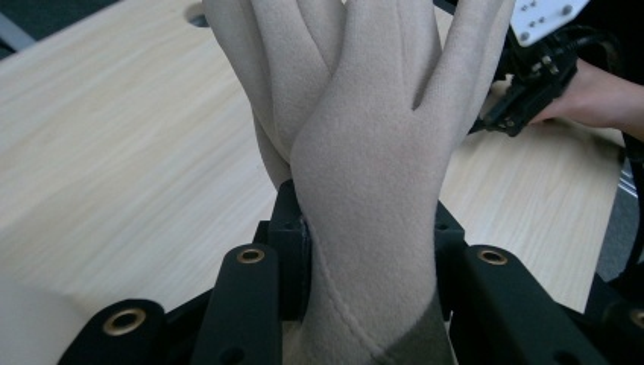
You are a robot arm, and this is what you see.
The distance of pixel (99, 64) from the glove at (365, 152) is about 15 inches.
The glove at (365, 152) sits 3 inches from the camera.
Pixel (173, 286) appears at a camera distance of 10 inches.
